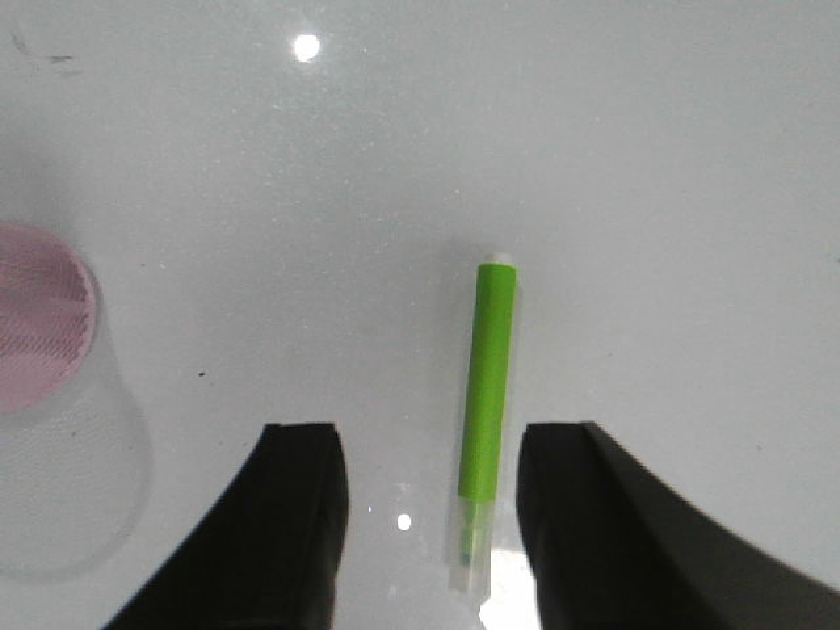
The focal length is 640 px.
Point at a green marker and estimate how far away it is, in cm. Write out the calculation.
Location: (496, 272)
Endpoints: (465, 423), (502, 426)
Apparent span = sqrt((502 - 465)**2 + (426 - 423)**2) = 37 px
Real span ~ 1.5 cm
Depth = focal length * real span / apparent span = 640 * 1.5 / 37 = 25.9 cm
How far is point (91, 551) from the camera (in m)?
0.27
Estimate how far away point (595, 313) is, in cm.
27.8
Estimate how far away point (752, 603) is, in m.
0.07
